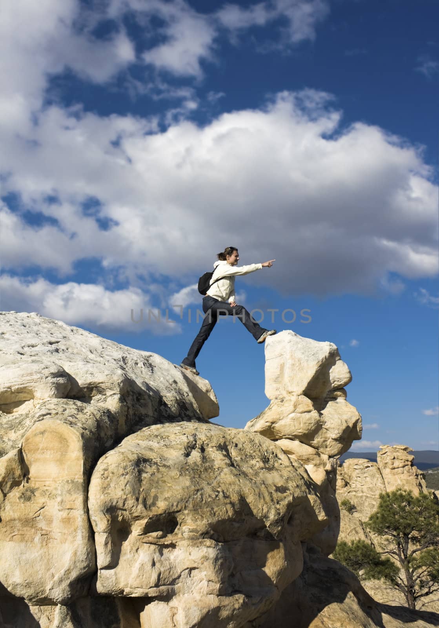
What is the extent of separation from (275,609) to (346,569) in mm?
1896

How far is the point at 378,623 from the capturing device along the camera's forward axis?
9102 mm

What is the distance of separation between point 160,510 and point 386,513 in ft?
68.5

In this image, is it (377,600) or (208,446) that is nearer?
(208,446)

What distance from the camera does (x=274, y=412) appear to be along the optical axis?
1066cm

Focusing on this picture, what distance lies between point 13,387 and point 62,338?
219cm

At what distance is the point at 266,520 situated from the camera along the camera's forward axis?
6.54 m

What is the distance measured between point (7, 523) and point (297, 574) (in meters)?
3.97

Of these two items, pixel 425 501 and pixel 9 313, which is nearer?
pixel 9 313

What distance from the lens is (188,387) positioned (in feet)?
30.9

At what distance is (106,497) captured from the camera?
5566 millimetres

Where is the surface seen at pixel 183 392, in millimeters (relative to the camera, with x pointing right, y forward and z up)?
(-626, 9141, -1380)

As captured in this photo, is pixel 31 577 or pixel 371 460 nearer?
pixel 31 577

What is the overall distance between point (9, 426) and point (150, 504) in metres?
2.17

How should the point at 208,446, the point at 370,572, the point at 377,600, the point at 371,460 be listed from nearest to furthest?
the point at 208,446
the point at 370,572
the point at 377,600
the point at 371,460

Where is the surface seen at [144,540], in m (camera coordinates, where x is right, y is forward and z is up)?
(-0.82, 5.71, -2.48)

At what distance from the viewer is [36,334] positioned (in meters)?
8.60

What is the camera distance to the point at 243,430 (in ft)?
25.0

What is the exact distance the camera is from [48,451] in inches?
233

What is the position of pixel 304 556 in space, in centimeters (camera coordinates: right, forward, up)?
(151, 926, -430)

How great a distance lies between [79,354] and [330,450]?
18.3 ft

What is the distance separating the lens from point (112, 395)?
725 cm

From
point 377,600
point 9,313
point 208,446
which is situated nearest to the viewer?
point 208,446
